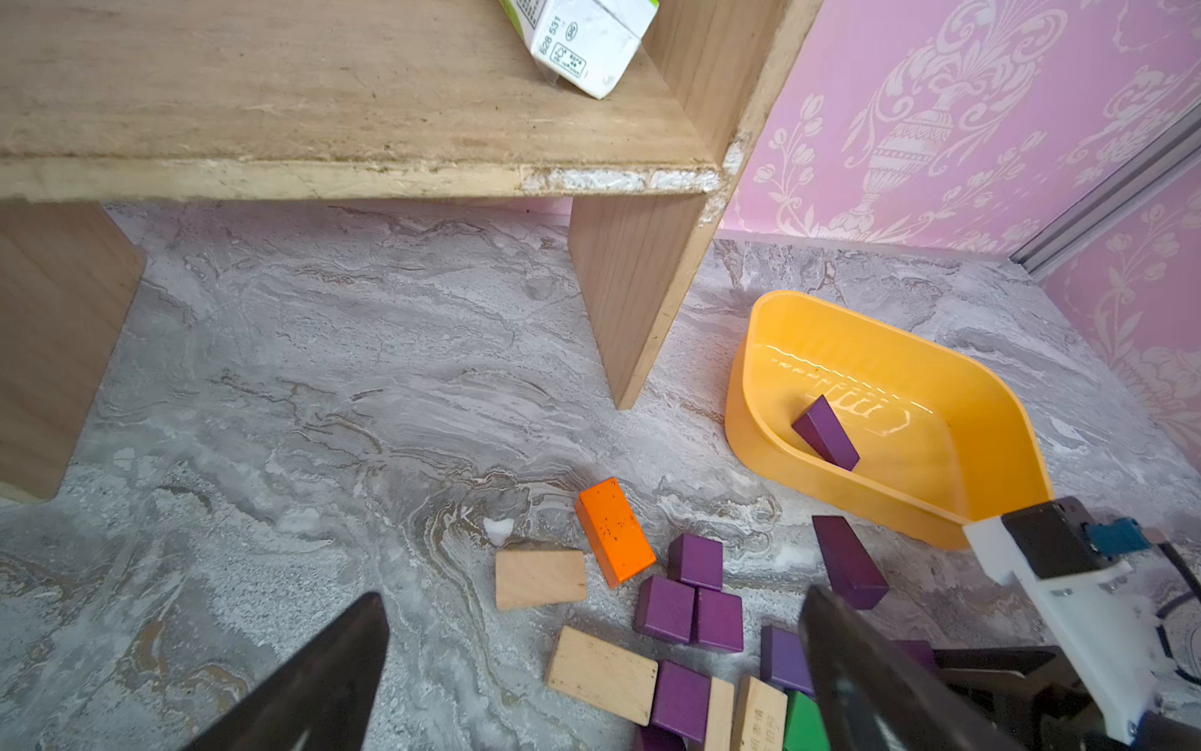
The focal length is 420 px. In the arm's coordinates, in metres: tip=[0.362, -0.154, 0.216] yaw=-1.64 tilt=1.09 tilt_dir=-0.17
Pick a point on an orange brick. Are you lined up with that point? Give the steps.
Orange brick: pixel (614, 529)
Where the gripper would land if it went straight down: (529, 658)
Offset right in the image ≈ 0.050 m
Offset up in the image ≈ 0.067 m
Image right, in the arm's axes = (cos(yaw), sin(yaw)) = (cos(-1.64), sin(-1.64)) = (-0.069, -0.998)
Image up, in the arm's axes = (-sin(yaw), cos(yaw)) = (0.998, -0.069)
Move = offset right × image right + offset up × image up = 0.050 × (-0.069, -0.998) + 0.067 × (0.998, -0.069) = (0.063, -0.055) m
New position = tip + move = (0.362, -0.154) + (0.063, -0.055) = (0.425, -0.209) m
Distance to move = √(0.063² + (-0.055)²) = 0.084 m
Lined up (within 0.02 m)? 0.084 ≥ 0.02, so no
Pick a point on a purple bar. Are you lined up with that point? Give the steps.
Purple bar: pixel (849, 562)
Where the gripper would land if it went straight down: (529, 658)
Offset right in the image ≈ 0.230 m
Offset up in the image ≈ 0.056 m
Image right, in the arm's axes = (cos(yaw), sin(yaw)) = (cos(-1.64), sin(-1.64)) = (-0.069, -0.998)
Image up, in the arm's axes = (-sin(yaw), cos(yaw)) = (0.998, -0.069)
Move = offset right × image right + offset up × image up = 0.230 × (-0.069, -0.998) + 0.056 × (0.998, -0.069) = (0.040, -0.233) m
New position = tip + move = (0.362, -0.154) + (0.040, -0.233) = (0.402, -0.387) m
Distance to move = √(0.040² + (-0.233)²) = 0.236 m
Lined up (within 0.02 m)? 0.236 ≥ 0.02, so no
